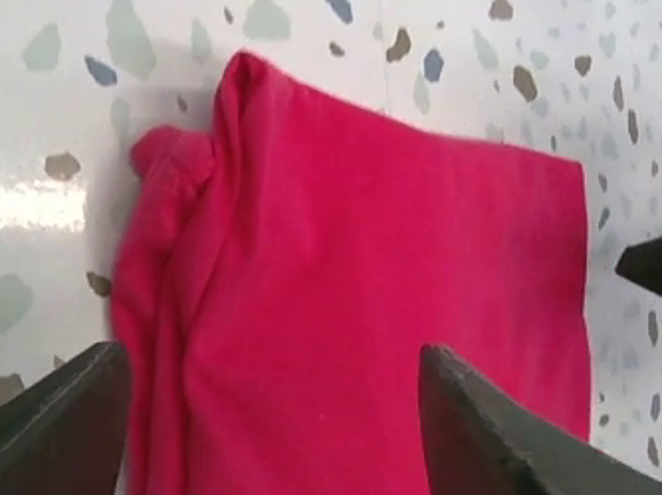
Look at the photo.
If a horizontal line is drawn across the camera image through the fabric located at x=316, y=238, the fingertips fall below it.
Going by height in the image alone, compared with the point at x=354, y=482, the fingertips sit higher.
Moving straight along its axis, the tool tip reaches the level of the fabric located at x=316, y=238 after 8.2 cm.
